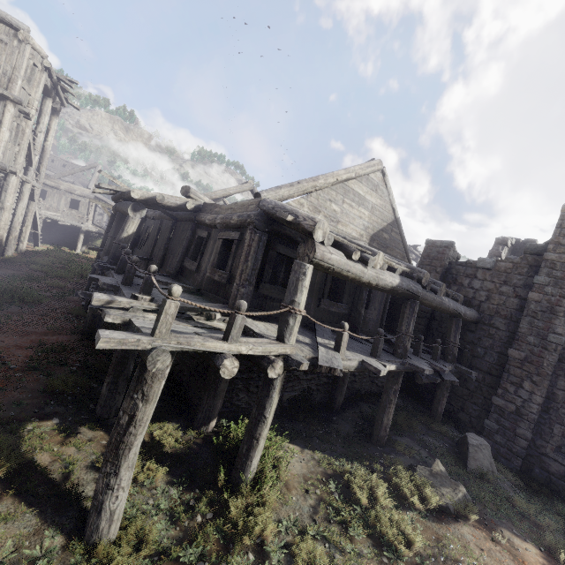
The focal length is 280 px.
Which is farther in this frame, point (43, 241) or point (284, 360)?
point (43, 241)

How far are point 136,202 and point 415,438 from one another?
40.1 feet

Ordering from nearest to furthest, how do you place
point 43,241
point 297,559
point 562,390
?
point 297,559 → point 562,390 → point 43,241

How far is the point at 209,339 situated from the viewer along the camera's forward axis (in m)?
4.54

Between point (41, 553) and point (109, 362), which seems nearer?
point (41, 553)

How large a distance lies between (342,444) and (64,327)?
9.77m

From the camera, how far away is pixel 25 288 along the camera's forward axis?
1159cm

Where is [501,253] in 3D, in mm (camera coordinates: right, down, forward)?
(14645, -1915, 18859)

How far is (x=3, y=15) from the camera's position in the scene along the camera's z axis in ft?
37.6

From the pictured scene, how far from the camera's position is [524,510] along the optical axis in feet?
22.9

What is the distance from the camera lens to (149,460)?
559 centimetres

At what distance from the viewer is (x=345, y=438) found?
27.1ft

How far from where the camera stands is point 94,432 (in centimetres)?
548

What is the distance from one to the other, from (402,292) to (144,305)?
649cm

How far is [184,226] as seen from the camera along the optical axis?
38.8 feet

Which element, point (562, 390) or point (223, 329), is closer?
point (223, 329)

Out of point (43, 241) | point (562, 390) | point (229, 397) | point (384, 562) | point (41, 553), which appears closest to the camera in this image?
point (41, 553)

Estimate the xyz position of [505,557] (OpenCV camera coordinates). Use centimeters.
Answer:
(415, 513, 527)

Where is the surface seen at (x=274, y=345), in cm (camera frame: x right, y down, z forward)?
(-15, 115, 516)

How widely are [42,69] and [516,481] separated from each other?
25.6 metres

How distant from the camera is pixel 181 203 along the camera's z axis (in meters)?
10.5

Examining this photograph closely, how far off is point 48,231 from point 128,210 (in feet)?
71.1

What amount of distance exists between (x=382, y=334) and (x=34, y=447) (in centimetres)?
741
